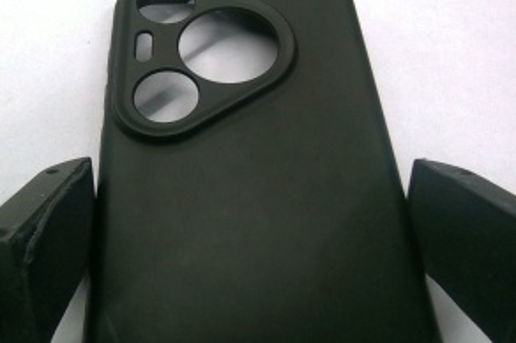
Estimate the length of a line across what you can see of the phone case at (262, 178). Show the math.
Real size ≈ 7.1 cm
Endpoints: (99, 178), (398, 178)
Apparent size = 398 − 99 = 299 px
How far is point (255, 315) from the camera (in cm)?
7.9
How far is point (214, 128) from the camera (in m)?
0.095
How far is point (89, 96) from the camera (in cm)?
12.3
